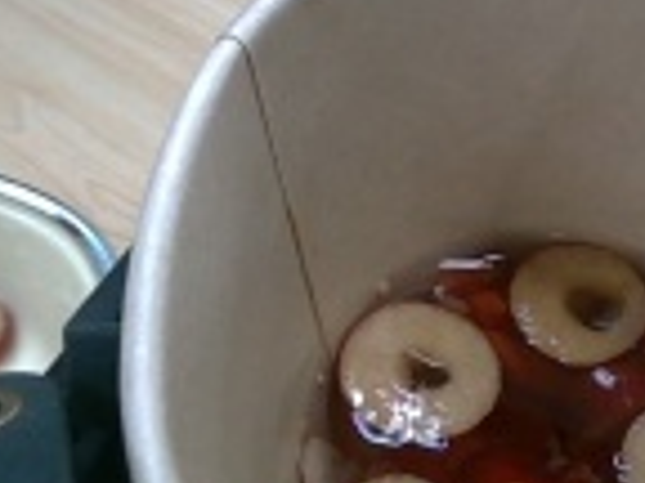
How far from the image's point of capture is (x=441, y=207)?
124 millimetres

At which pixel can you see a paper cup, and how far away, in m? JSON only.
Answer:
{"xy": [642, 292], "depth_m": 0.126}

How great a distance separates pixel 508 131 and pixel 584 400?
0.034 meters

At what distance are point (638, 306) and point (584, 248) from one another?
0.012 metres

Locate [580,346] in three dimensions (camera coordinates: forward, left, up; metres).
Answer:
(0.119, -0.032, -0.013)

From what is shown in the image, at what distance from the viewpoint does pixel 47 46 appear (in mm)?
436

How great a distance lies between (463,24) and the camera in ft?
0.324

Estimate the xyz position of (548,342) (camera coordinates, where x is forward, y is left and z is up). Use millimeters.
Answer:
(120, -28, -13)

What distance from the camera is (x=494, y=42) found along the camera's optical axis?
0.103 meters

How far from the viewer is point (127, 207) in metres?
0.379

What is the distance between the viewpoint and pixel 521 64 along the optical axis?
108 mm

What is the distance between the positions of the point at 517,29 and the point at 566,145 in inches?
0.93

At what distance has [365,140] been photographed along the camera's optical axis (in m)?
0.103

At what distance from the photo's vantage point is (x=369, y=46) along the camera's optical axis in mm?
94
